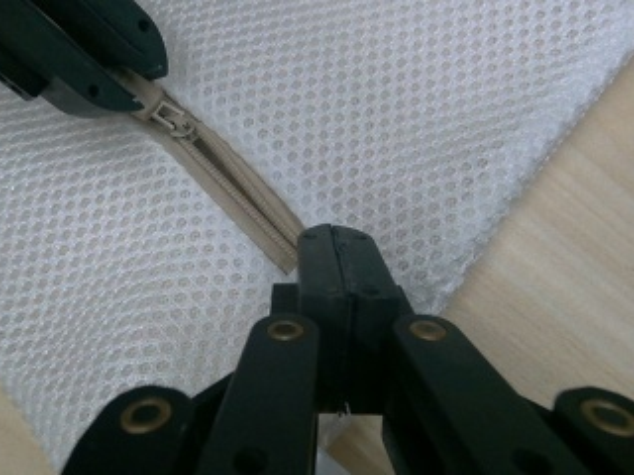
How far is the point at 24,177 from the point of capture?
12.5cm

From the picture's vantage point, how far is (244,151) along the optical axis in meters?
0.123

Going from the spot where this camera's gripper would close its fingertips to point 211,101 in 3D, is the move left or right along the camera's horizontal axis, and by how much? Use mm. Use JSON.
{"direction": "left", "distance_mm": 35}

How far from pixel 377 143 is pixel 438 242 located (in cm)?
3.4

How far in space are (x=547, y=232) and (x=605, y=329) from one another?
27 mm

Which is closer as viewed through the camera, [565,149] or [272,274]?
[272,274]

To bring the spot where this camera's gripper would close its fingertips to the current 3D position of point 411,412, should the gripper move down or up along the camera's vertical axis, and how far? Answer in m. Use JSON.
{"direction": "down", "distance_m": 0.020}

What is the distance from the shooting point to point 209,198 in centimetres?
11.9

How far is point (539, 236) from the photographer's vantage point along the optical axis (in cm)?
11.6

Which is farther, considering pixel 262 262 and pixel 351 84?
pixel 351 84

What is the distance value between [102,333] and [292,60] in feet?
0.311

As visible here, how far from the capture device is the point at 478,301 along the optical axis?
113 millimetres

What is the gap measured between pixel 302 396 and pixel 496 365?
2.88 inches

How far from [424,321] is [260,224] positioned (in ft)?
0.189

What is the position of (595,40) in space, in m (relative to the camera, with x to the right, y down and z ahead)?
(0.077, -0.055, 0.123)

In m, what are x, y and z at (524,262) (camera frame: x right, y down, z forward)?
(0.054, 0.006, 0.115)

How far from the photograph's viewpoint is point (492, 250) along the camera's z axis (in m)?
0.116

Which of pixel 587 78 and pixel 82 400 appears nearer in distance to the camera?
pixel 82 400

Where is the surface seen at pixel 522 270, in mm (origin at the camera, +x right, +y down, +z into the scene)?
(53, 8, 114)

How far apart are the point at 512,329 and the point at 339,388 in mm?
57

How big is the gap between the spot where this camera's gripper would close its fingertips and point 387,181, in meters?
0.028

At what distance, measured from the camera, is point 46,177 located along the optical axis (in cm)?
12.4

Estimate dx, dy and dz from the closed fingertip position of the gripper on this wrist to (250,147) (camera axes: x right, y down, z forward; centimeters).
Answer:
(-2.2, -3.2, 1.0)

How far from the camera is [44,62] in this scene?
9.0 cm

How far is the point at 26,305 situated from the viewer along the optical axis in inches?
4.54
